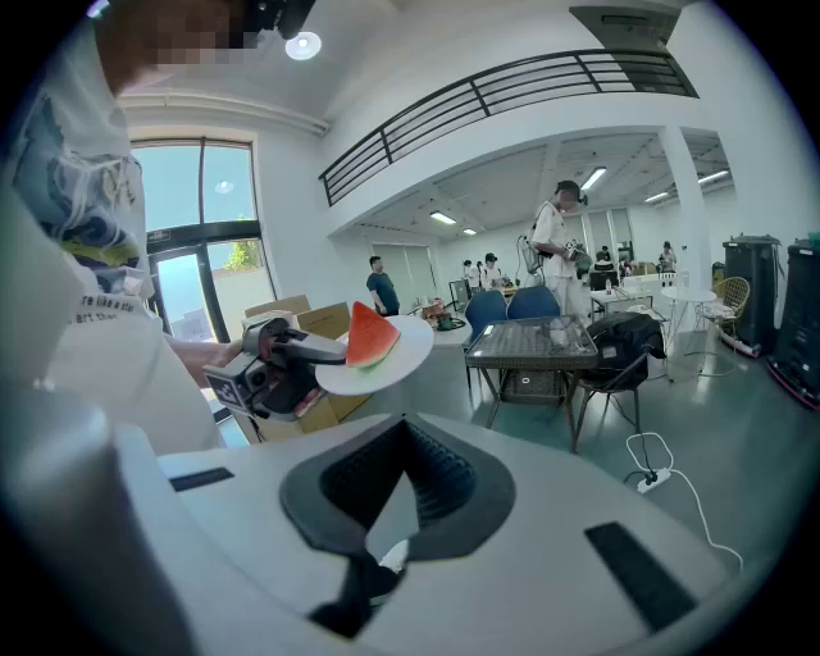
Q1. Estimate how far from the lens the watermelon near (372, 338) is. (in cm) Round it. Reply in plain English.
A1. The watermelon near (372, 338) sits about 21 cm away.

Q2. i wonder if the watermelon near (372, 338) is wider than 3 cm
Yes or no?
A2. Yes.

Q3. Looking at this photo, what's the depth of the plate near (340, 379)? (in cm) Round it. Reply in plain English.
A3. 20 cm from the camera.

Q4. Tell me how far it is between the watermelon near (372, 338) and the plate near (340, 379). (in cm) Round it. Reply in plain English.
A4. Looks like 6 cm.

